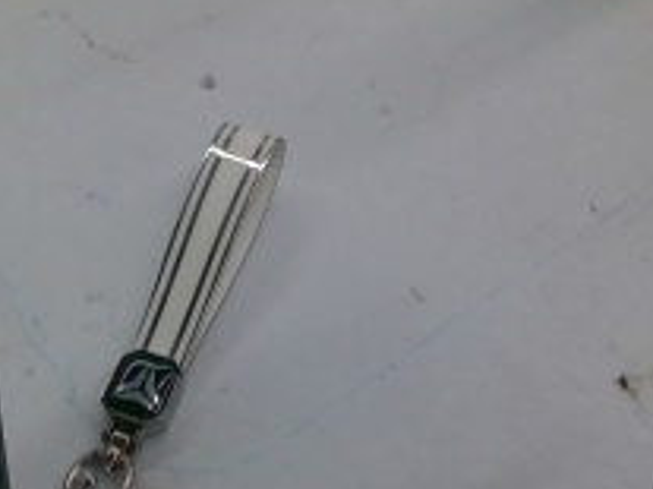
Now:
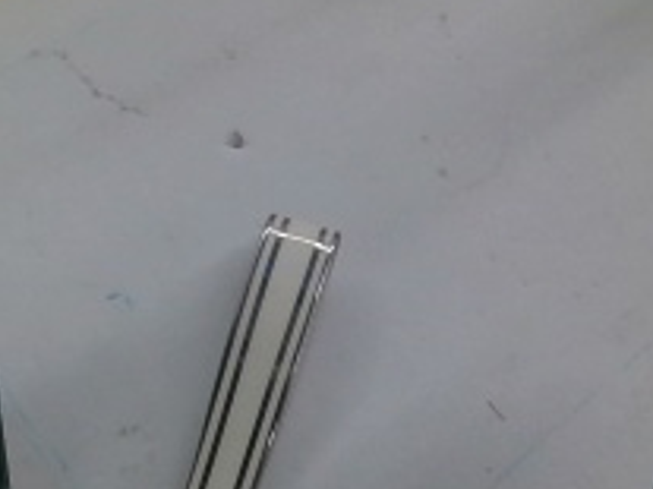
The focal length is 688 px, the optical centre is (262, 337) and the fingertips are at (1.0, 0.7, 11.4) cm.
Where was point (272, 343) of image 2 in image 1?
[210, 232]
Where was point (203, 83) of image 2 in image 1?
[184, 39]
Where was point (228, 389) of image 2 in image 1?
[173, 266]
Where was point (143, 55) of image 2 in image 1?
[134, 17]
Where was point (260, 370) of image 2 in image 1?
[199, 253]
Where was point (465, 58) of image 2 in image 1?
[413, 25]
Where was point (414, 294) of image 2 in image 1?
[350, 203]
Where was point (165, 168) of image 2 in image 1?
[144, 102]
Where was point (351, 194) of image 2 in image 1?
[304, 125]
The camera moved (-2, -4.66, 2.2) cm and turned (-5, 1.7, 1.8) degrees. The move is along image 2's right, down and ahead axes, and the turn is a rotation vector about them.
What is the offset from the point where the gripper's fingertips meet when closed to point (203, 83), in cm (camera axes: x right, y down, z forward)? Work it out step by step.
Same point in image 1: (184, 39)
Lens distortion: small
With the camera's turn undone = (184, 39) rotated by (5, -1.7, -1.8) degrees = (149, -34)
Disparity in y = -34 - 83 = -117 px
Pixels from centre = -34 - 337 = -371 px
Depth = (focal length × move down - pixels from centre × move ahead) / disparity = (688 × (-4.66) - (-371) × 2.2) / (-117) = (-3206.08 - (-816.2)) / (-117) = -2389.88 / (-117) = 20.4 cm
Right of the camera = (x - centre x) × depth / focal length = (203 - 262) × 20.4 / 688 = -1.7 cm
Down from the camera = (y - centre y) × depth / focal length = (83 - 337) × 20.4 / 688 = -7.5 cm
From the fingertips = (right, down, depth) - fingertips = (-1.7, -7.5, 20.4) - (1.0, 0.7, 11.4) = (-2.7, -8.2, 9.0) cm
Would closing now pinch that exact spot? no
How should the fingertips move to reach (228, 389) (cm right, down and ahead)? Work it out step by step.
Same point in image 1: (173, 266)
Lens distortion: small
With the camera's turn undone = (173, 266) rotated by (5, -1.7, -1.8) degrees = (148, 207)
Disparity in y = 207 - 389 = -182 px
Pixels from centre = 207 - 337 = -130 px
Depth = (focal length × move down - pixels from centre × move ahead) / disparity = (688 × (-4.66) - (-130) × 2.2) / (-182) = (-3206.08 - (-286)) / (-182) = -2920.08 / (-182) = 16.0 cm
Right of the camera = (x - centre x) × depth / focal length = (228 - 262) × 16.0 / 688 = -0.8 cm
Down from the camera = (y - centre y) × depth / focal length = (389 - 337) × 16.0 / 688 = 1.2 cm
From the fingertips = (right, down, depth) - fingertips = (-0.8, 1.2, 16.0) - (1.0, 0.7, 11.4) = (-1.8, 0.5, 4.6) cm
Would closing now pinch that exact spot? no
